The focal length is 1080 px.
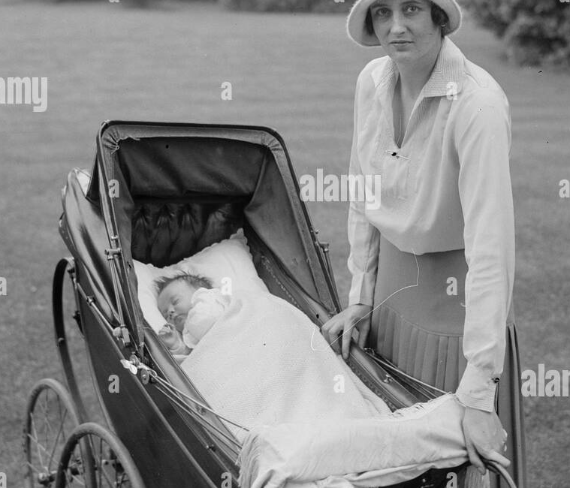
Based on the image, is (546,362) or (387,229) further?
(546,362)

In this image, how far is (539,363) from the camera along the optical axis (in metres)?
5.23

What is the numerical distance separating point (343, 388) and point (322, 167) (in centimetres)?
594

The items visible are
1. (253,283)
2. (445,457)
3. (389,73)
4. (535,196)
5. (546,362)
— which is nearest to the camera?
(445,457)

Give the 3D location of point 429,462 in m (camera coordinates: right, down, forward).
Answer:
(0.32, 0.48, 2.38)

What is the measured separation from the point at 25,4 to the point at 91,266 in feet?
37.3

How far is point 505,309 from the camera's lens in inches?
96.1

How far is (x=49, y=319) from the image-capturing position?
5758 mm

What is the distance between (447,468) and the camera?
243 centimetres

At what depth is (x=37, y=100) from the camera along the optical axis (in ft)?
38.9

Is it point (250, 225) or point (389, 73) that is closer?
point (389, 73)

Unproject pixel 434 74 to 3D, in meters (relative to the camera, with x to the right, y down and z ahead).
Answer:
(0.36, -0.41, 2.60)

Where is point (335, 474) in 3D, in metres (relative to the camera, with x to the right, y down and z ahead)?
(0.11, 0.49, 2.30)

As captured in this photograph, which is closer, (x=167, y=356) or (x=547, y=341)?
(x=167, y=356)

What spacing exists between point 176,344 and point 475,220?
124 centimetres

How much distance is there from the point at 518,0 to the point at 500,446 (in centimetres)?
1051

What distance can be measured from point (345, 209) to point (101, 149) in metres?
4.90

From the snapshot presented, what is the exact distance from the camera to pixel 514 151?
31.8 feet

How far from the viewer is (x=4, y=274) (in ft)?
21.3

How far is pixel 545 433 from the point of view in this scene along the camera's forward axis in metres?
4.50

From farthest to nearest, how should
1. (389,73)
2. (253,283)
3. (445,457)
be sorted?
1. (253,283)
2. (389,73)
3. (445,457)

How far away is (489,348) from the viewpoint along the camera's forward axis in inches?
95.3

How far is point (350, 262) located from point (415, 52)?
78cm
